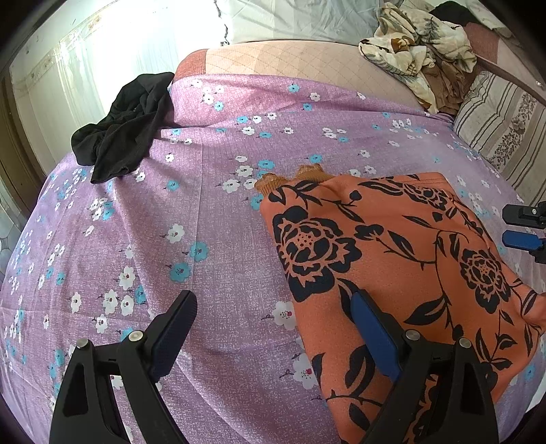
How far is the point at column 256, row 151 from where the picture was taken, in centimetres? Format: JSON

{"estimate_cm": 30.9}

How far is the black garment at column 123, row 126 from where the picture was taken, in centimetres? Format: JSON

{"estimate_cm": 31.2}

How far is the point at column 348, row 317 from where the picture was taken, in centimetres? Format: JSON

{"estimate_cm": 10.2}

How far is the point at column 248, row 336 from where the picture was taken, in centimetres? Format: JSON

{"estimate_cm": 13.9}

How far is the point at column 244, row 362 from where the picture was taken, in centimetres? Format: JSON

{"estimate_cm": 12.7}

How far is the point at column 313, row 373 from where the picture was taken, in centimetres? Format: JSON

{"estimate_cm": 12.0}

